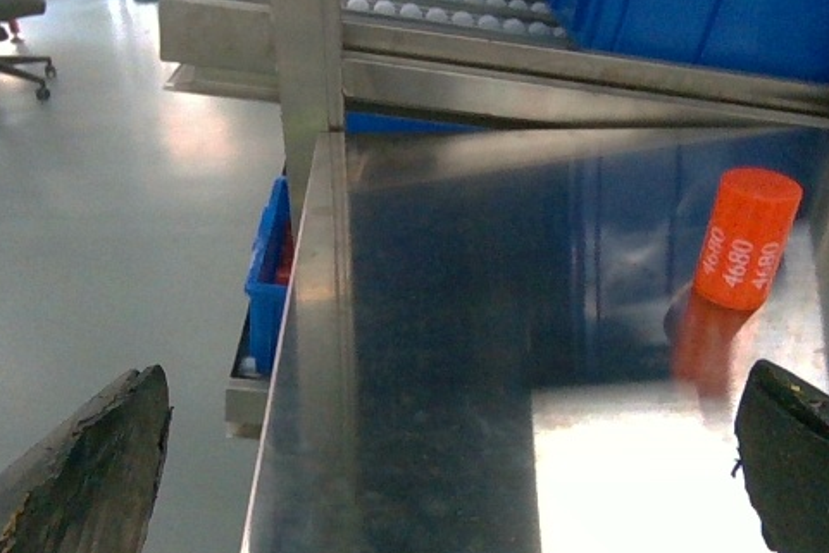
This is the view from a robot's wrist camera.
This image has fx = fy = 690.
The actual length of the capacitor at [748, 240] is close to 9 centimeters.
